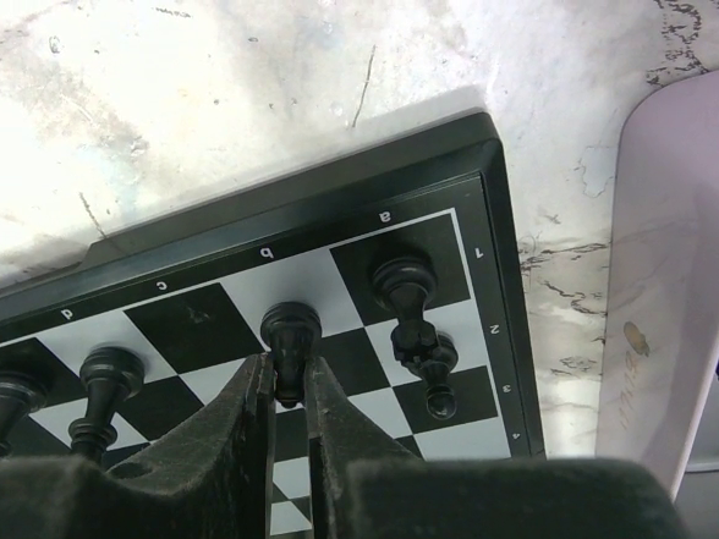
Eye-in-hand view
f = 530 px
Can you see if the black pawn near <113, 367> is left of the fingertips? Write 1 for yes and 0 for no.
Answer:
1
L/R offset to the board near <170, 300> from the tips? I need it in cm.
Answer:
Measured left/right from the fingertips, the board near <170, 300> sits 3 cm to the left.
